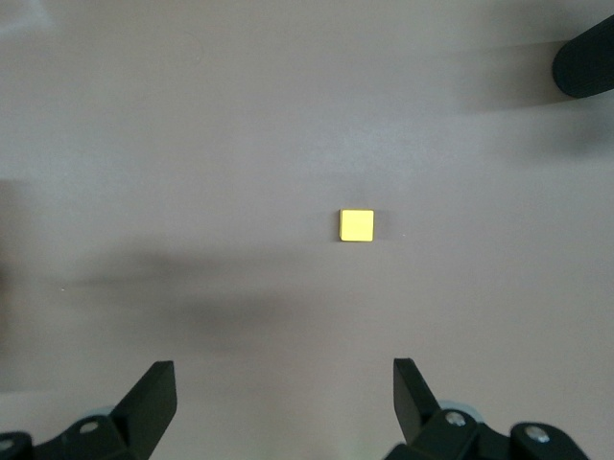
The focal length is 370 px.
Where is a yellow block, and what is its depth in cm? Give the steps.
Position in the image: (357, 220)
Edges: (340, 225), (373, 225)
Apparent size = 373 - 340 = 33 px
Real size ~ 5.5 cm
Depth = focal length * real size / apparent size = 370 * 5.5 / 33 = 61.7 cm
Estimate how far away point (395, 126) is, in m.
0.627
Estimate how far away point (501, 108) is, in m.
0.622
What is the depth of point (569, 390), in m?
0.669
